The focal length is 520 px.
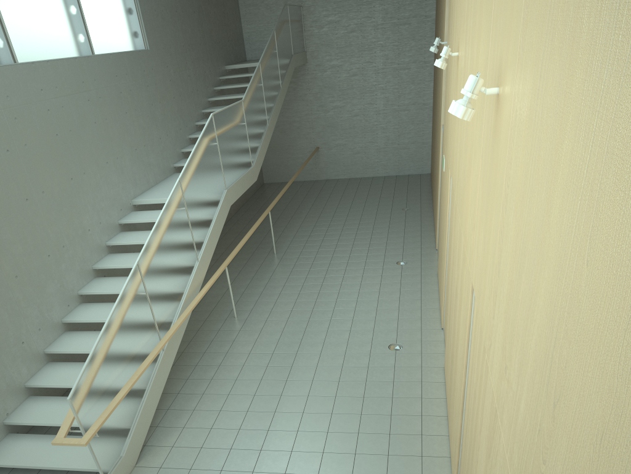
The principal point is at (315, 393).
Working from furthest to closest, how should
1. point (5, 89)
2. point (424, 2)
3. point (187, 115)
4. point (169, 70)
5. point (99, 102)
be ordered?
1. point (424, 2)
2. point (187, 115)
3. point (169, 70)
4. point (99, 102)
5. point (5, 89)

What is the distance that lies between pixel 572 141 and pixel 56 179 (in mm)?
6726

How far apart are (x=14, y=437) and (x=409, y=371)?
4.48 metres

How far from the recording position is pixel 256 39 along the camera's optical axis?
13.1 m

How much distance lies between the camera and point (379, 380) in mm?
6201

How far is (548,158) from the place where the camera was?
1462 mm

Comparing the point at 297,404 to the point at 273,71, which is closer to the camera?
the point at 297,404

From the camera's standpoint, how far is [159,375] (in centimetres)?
582

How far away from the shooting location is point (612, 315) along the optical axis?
0.97 metres

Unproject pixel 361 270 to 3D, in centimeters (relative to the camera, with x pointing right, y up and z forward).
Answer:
(79, 213, 904)

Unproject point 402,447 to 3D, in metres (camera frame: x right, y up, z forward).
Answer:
(0.87, -0.53, 5.20)

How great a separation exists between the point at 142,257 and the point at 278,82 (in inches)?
282

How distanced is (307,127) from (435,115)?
13.7 feet

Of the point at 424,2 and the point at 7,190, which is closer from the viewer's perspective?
the point at 7,190

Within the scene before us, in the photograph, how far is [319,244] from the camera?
407 inches

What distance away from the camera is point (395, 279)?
8.58 meters

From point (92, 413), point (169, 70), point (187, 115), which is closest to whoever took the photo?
point (92, 413)

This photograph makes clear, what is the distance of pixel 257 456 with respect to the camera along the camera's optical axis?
5.28 metres

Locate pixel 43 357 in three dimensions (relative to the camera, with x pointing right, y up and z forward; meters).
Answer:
(-3.24, 0.43, 6.23)

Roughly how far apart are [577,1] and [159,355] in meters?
5.22

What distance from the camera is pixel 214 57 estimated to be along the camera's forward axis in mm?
11297

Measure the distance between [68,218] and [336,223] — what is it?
20.1 feet

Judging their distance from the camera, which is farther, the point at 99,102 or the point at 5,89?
the point at 99,102
